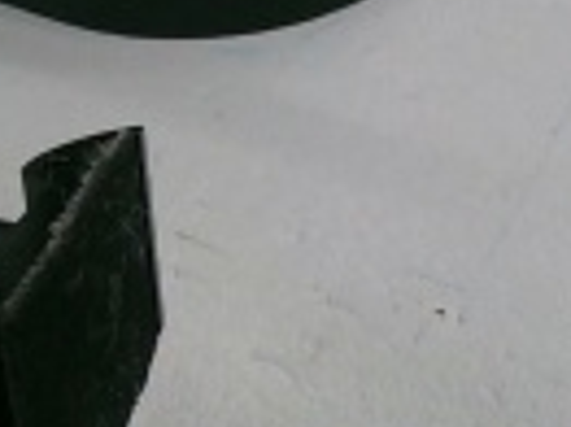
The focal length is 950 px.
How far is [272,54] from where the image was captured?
0.861ft

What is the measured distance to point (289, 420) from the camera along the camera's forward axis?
17.6 centimetres

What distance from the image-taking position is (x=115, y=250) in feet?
0.33

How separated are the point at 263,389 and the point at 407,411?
2.8 centimetres

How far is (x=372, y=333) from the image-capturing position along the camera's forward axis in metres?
0.19

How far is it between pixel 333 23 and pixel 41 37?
8.3cm

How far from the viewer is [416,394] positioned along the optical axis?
178 millimetres

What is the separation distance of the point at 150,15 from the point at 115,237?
17.8cm

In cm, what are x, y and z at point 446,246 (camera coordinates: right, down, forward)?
(3.6, 0.7, 20.6)

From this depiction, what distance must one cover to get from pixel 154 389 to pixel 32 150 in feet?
0.27

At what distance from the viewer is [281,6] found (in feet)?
0.88

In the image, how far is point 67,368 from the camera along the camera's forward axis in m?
0.09

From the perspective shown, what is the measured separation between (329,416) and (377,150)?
0.08 meters

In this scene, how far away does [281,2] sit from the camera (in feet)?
0.87

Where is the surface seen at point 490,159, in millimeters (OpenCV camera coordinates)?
(50, -13, 225)

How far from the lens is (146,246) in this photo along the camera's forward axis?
110mm

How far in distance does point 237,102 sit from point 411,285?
77 millimetres

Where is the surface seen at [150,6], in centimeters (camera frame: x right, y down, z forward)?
(-3.6, -5.6, 26.5)
